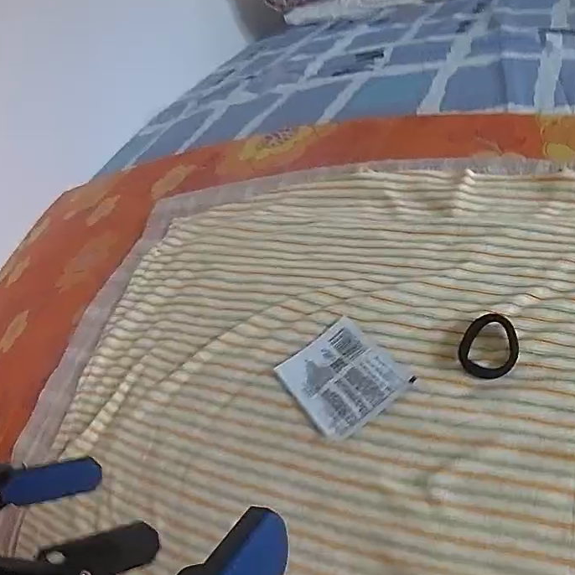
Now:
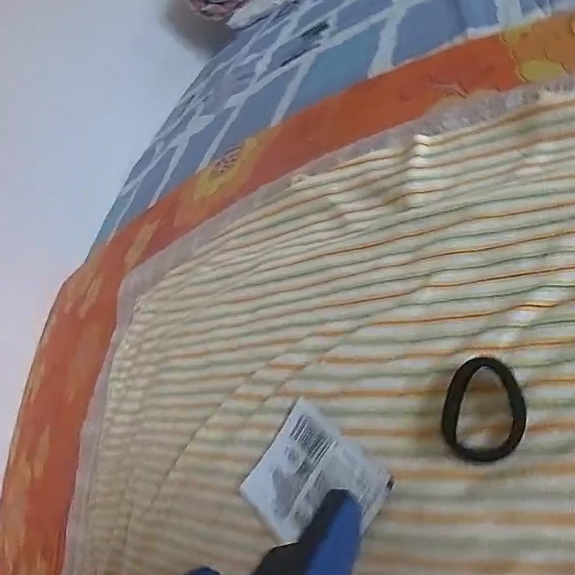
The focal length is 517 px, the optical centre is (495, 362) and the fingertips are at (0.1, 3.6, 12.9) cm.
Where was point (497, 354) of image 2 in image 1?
[504, 316]
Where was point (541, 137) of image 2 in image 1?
[556, 197]
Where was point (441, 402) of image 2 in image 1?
[459, 338]
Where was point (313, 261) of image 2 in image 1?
[365, 231]
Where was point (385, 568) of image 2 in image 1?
[394, 437]
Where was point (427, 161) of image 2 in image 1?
[471, 189]
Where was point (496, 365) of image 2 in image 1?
[504, 321]
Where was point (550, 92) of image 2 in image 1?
[569, 169]
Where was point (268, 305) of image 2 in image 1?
[321, 252]
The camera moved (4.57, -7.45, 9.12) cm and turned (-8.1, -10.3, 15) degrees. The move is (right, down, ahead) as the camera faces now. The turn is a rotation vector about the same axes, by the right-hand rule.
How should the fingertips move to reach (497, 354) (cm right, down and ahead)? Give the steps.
Same point in image 1: (504, 316)
Lens distortion: small
Corrected for the turn = (504, 316) rotated by (8.1, 10.3, -15) degrees = (576, 227)
Parallax in y = 227 - 354 = -127 px
Pixels from centre = 227 - 362 = -135 px
Depth = (focal length * move down - pixels from centre * move ahead) / parallax = (517 * (-7.45) - (-135) * 9.12) / (-127) = (-3851.65 - (-1231.2)) / (-127) = -2620.45 / (-127) = 20.6 cm
Right of the camera = (x - centre x) * depth / focal length = (497 - 495) * 20.6 / 517 = 0.1 cm
Down from the camera = (y - centre y) * depth / focal length = (354 - 362) * 20.6 / 517 = -0.3 cm
Offset = (right, down, depth) - fingertips = (0.1, -0.3, 20.6) - (0.1, 3.6, 12.9) = (0.0, -3.9, 7.7) cm
Between the fingers? no
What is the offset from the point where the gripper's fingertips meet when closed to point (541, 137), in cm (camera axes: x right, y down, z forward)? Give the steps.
Same point in image 1: (556, 197)
Lens distortion: significant, but it mostly cancels in the depth
Corrected for the turn = (556, 197) rotated by (8.1, 10.3, -15) degrees = (599, 82)
Parallax in x = 599 - 541 = 58 px
Pixels from centre = 599 - 495 = 104 px
Depth = (focal length * move right - pixels from centre * move ahead) / parallax = (517 * 4.57 - 104 * 9.12) / 58 = (2362.69 - 948.48) / 58 = 1414.21 / 58 = 24.4 cm
Right of the camera ≈ 2.4 cm
Down from the camera ≈ -11.4 cm
Offset = (right, down, depth) - fingertips = (2.4, -11.4, 24.4) - (0.1, 3.6, 12.9) = (2.3, -15.0, 11.5) cm
Between the fingers? no
